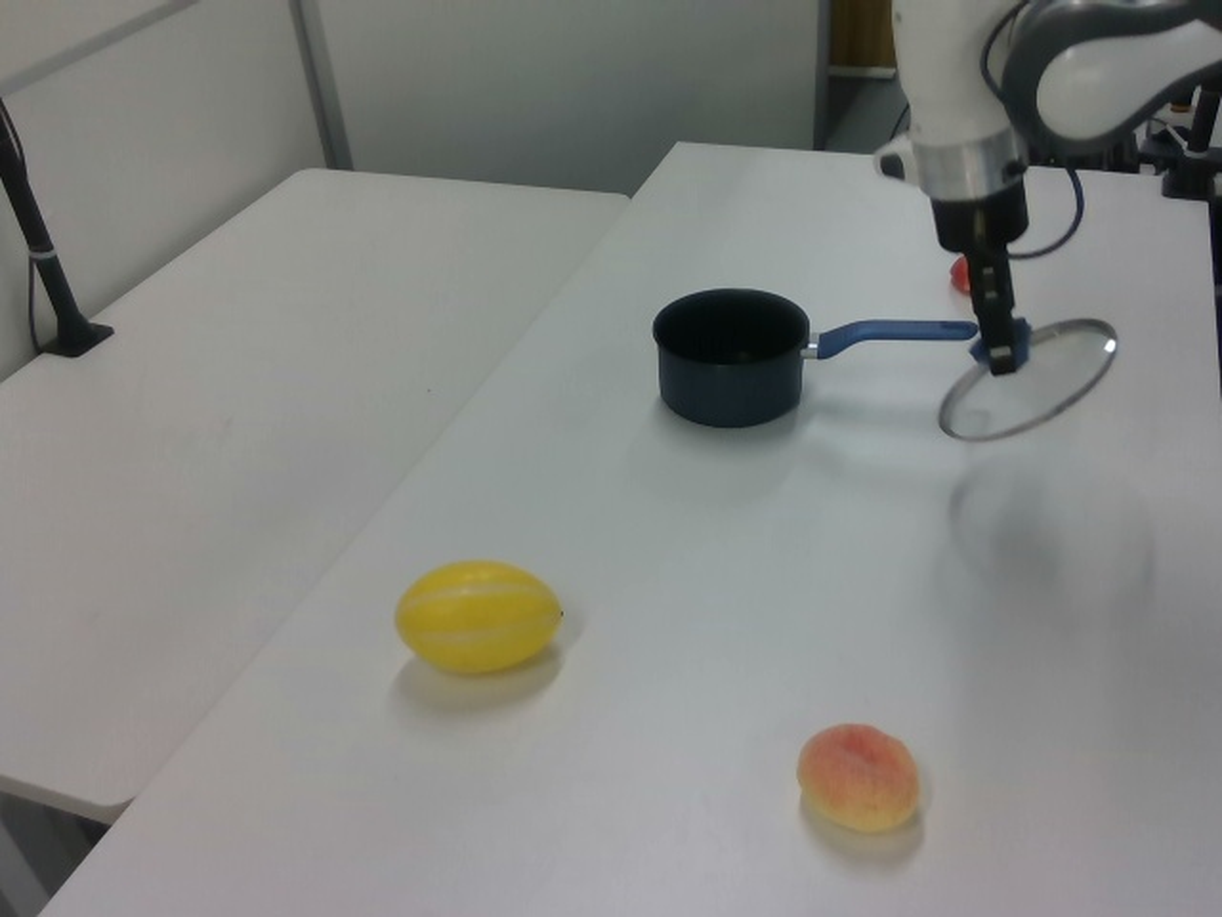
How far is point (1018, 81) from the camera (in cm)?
80.3
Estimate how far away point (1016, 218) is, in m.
0.96
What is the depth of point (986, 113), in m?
0.90
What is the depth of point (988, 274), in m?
0.98
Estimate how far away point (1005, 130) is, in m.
0.91
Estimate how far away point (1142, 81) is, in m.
0.77
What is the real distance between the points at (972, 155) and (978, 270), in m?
0.11
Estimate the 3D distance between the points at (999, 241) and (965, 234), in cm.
2.9
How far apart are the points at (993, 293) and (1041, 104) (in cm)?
19.8
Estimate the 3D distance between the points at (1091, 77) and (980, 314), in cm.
24.0
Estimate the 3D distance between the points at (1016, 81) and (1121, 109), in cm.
7.2
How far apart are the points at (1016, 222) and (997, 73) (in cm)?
13.2
